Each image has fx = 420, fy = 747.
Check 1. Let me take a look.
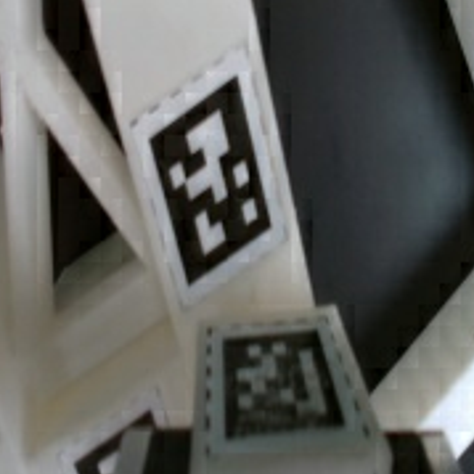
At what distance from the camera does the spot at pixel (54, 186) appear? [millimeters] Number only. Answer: 188
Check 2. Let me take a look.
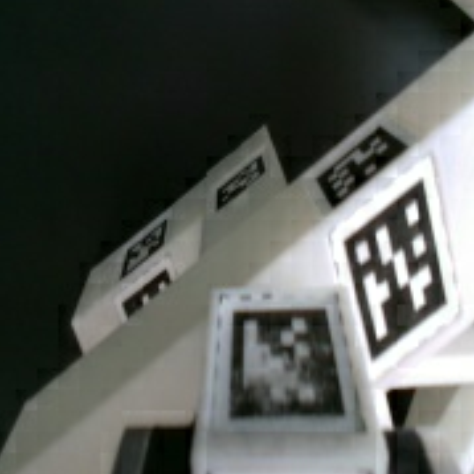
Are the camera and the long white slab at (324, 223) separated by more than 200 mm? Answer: No.
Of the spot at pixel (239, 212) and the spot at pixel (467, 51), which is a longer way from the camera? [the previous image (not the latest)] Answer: spot at pixel (467, 51)
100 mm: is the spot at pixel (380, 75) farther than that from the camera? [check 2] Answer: Yes.
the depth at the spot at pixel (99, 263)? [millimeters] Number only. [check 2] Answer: 201
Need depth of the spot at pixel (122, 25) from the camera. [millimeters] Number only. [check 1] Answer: 84
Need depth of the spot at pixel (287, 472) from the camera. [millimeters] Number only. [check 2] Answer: 64
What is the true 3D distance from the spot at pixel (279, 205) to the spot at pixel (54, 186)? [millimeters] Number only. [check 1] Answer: 133
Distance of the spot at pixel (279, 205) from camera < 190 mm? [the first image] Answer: Yes.
